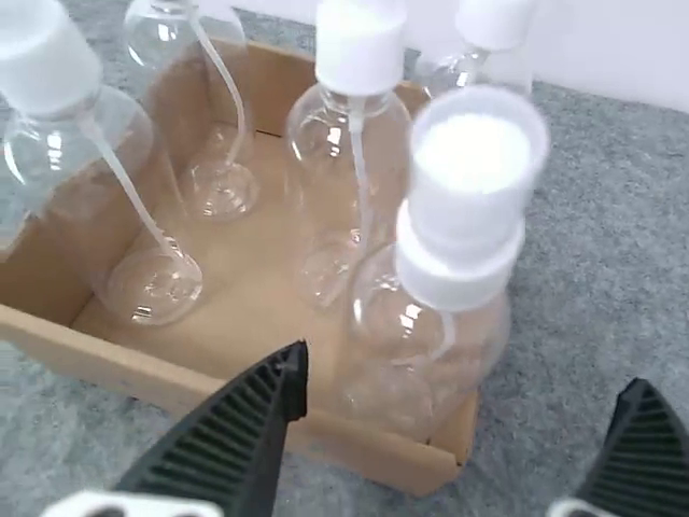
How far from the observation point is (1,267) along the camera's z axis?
15.9 cm

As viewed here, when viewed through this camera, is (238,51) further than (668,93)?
No

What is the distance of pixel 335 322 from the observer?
213 millimetres

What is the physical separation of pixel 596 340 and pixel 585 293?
0.02 metres

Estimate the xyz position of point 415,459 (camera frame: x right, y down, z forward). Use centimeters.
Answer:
(1.6, 5.4, 13.3)

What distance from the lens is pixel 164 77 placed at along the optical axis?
0.20 m

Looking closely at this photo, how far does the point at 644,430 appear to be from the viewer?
0.297 feet

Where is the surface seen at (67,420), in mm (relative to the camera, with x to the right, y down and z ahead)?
(-109, 61, 184)

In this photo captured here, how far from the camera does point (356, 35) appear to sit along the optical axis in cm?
11.8

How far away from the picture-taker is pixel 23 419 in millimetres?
184

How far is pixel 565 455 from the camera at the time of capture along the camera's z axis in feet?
0.61

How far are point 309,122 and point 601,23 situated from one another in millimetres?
235

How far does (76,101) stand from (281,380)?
8.6 centimetres

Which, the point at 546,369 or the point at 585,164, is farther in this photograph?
the point at 585,164

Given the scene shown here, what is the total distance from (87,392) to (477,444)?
0.498 ft

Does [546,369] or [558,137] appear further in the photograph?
[558,137]

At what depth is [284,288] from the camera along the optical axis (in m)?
0.22

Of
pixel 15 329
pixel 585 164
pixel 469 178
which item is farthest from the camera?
pixel 585 164

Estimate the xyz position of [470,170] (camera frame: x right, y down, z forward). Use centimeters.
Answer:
(1.8, -1.3, 7.4)

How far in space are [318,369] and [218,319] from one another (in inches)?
1.93

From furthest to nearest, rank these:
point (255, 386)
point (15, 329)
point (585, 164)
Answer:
point (585, 164) → point (15, 329) → point (255, 386)

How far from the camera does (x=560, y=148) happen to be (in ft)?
0.89

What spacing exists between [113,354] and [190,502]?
8.2 cm
